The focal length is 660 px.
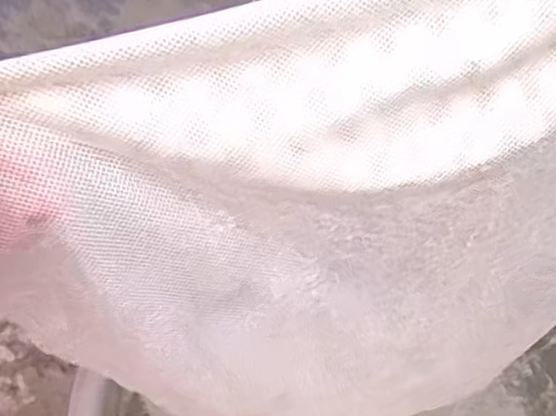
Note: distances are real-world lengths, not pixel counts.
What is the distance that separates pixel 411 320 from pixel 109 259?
225mm

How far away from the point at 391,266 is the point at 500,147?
0.110m

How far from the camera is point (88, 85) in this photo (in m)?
0.313

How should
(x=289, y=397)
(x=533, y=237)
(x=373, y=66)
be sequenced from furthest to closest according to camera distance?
(x=289, y=397) → (x=533, y=237) → (x=373, y=66)

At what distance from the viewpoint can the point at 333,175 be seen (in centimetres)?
34.6

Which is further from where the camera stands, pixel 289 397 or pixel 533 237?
pixel 289 397

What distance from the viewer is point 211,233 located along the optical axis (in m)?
0.376

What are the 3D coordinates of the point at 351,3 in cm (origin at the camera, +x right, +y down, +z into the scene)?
(3.6, -9.3, 32.2)

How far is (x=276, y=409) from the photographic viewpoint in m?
0.494

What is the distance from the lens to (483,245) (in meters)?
0.415

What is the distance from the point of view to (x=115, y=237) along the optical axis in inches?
13.76

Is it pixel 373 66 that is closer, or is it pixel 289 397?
pixel 373 66

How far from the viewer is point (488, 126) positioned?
34.1cm

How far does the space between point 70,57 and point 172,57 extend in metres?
0.043

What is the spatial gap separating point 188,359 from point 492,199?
21.3cm

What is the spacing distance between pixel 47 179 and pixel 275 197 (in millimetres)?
111

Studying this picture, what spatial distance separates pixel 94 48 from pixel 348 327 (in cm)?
24.8

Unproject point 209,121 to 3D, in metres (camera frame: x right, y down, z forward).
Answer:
(-0.031, -0.039, 0.325)

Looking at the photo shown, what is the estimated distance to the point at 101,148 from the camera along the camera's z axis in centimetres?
32.8

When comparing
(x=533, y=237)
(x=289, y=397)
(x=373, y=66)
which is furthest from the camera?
(x=289, y=397)

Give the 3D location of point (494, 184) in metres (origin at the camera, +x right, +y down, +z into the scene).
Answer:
(0.121, -0.012, 0.363)

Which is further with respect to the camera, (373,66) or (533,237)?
(533,237)

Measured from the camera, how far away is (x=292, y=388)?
483 mm
